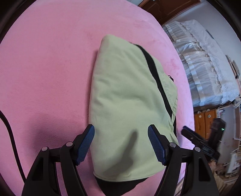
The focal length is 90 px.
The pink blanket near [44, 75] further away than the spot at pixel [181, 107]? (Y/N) N.
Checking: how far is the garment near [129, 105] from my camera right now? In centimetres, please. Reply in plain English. Along the camera's viewing axis, the garment near [129, 105] is 16.9 centimetres out.
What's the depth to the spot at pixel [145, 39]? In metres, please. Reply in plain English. The depth of the spot at pixel [145, 39] is 0.380 metres.
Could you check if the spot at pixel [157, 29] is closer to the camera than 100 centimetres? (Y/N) Y.
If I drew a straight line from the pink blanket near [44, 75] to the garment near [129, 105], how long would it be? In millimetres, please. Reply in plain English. As the crow flies, the pink blanket near [44, 75] to the garment near [129, 105] is 181 millimetres.
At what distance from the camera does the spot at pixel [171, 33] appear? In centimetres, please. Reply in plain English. The spot at pixel [171, 33] lies at roughly 107.3 centimetres from the camera.
